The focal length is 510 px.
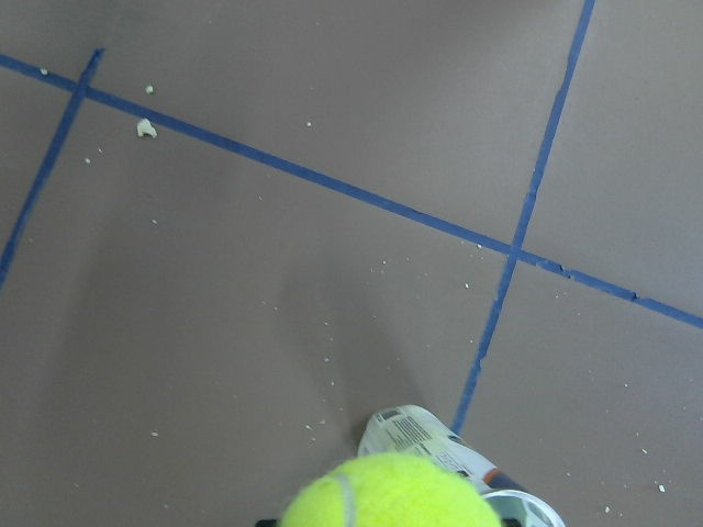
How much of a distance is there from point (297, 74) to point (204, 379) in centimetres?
27.2

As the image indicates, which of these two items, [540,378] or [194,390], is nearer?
[194,390]

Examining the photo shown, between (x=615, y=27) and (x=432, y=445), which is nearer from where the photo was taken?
(x=432, y=445)

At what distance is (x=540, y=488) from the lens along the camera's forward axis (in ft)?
1.493

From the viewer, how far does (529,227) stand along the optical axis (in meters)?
0.467

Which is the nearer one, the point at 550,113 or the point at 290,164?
the point at 290,164

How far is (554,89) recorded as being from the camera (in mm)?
477

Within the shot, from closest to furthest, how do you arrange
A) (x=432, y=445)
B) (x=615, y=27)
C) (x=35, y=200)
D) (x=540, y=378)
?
1. (x=432, y=445)
2. (x=35, y=200)
3. (x=540, y=378)
4. (x=615, y=27)

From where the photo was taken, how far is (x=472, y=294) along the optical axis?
0.456 meters

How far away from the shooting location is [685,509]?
473mm

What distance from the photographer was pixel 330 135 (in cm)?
44.6

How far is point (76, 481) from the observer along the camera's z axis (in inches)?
15.89

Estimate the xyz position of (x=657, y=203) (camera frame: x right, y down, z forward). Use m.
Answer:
(0.290, -0.060, 0.485)

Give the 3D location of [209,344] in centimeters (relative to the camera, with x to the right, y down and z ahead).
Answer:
(-11.8, 6.4, 42.3)

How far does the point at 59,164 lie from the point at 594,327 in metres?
0.485

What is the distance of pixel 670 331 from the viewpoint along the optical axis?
48.0 cm

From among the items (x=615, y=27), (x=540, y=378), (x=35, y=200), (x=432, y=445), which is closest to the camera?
(x=432, y=445)

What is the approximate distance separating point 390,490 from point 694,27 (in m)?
0.566

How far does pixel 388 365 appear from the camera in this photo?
0.442 metres

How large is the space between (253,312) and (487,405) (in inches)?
8.69

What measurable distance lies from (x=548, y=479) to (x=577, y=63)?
0.386 metres

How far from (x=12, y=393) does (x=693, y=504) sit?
0.604 meters

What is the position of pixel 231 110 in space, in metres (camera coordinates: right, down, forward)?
(-0.103, -0.133, 0.436)
